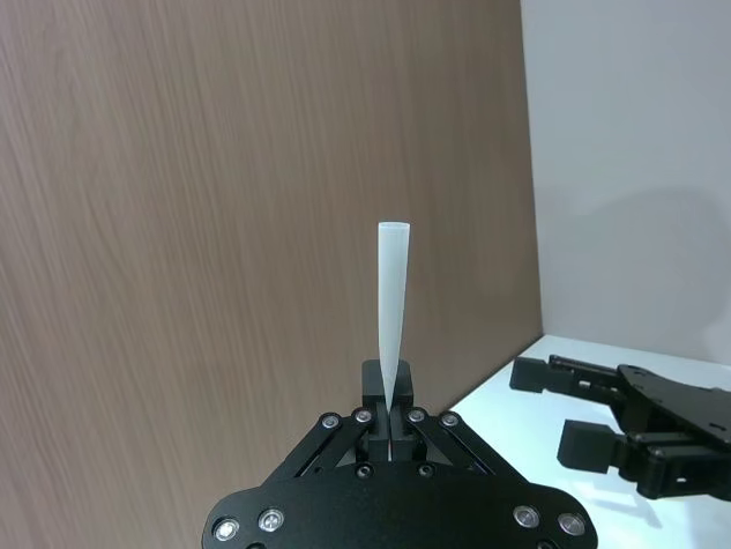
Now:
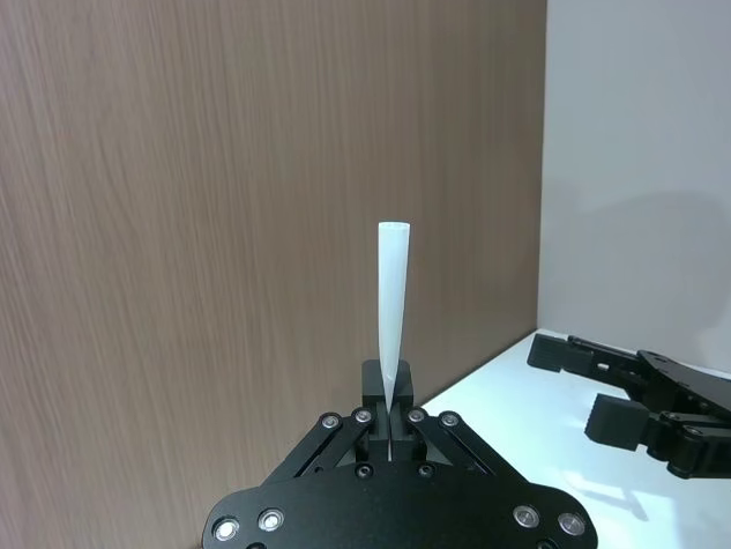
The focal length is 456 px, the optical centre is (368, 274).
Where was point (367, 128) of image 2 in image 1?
[350, 158]
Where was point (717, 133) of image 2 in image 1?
[701, 129]
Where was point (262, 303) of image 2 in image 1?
[259, 338]
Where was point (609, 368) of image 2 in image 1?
[590, 385]
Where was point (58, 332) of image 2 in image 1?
[61, 385]
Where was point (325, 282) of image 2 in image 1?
[320, 311]
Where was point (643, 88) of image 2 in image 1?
[624, 90]
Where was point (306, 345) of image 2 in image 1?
[307, 374]
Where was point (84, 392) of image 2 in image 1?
[91, 441]
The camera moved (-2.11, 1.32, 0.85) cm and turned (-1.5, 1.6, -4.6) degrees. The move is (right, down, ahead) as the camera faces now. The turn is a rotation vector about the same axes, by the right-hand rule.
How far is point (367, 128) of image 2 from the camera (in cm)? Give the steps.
In image 1: (350, 158)
Lens distortion: small
Corrected for the turn = (350, 158) rotated by (1.5, -1.6, 4.6) degrees = (347, 143)
Shift in x = 347 - 367 = -20 px
Pixels from centre = 347 - 368 = -21 px
Depth = (focal length × move right - pixels from centre × move ahead) / shift = (456 × (-2.11) - (-21) × 0.85) / (-20) = (-962.16 - (-17.85)) / (-20) = -944.31 / (-20) = 47.2 cm
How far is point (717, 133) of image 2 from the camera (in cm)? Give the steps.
In image 1: (701, 129)
Lens distortion: small
Corrected for the turn = (701, 129) rotated by (1.5, -1.6, 4.6) degrees = (695, 145)
Shift in x = 695 - 717 = -22 px
Pixels from centre = 695 - 368 = 327 px
Depth = (focal length × move right - pixels from centre × move ahead) / shift = (456 × (-2.11) - 327 × 0.85) / (-22) = (-962.16 - 277.95) / (-22) = -1240.11 / (-22) = 56.4 cm
